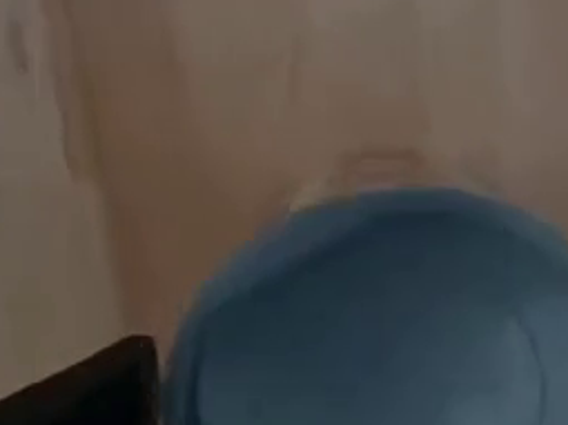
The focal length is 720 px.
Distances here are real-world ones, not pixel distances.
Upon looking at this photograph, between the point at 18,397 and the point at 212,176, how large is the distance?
2.81 inches

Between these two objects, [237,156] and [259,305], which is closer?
[259,305]

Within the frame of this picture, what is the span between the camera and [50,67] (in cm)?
14.8

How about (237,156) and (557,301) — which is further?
(237,156)

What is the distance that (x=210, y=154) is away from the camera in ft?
0.484

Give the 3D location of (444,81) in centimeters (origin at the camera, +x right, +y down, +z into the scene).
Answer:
(3.2, -2.6, 14.1)

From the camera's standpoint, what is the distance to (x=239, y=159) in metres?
0.147

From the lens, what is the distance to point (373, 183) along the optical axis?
14.5 centimetres

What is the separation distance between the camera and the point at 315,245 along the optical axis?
0.107 m

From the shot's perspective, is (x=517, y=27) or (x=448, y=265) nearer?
(x=448, y=265)

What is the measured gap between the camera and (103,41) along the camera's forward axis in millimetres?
146

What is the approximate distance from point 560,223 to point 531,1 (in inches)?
1.74

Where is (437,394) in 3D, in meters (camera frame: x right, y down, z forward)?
(0.024, 0.028, 0.108)

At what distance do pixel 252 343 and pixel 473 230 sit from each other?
37 mm

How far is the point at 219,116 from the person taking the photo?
146mm

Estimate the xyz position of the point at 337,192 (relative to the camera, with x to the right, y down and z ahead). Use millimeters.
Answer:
(11, -4, 146)

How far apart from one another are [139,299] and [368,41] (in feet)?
0.231

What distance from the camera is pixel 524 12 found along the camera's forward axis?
13.7 cm

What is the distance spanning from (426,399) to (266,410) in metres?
0.025

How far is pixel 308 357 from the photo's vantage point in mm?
110
